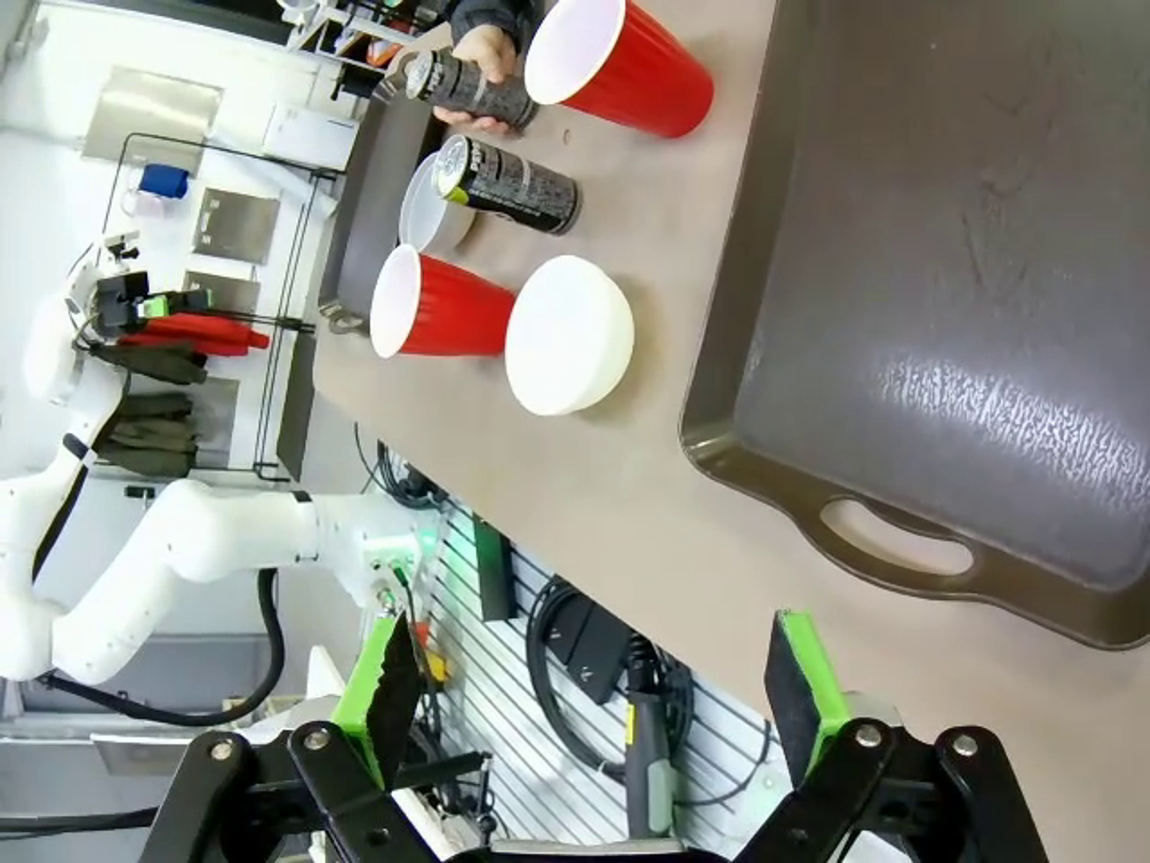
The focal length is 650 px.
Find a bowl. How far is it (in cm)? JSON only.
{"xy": [572, 322], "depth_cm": 44.1}
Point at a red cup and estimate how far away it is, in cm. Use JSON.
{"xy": [601, 58], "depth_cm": 34.5}
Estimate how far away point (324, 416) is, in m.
4.456
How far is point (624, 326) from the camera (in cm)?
43.0
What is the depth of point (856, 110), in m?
0.322
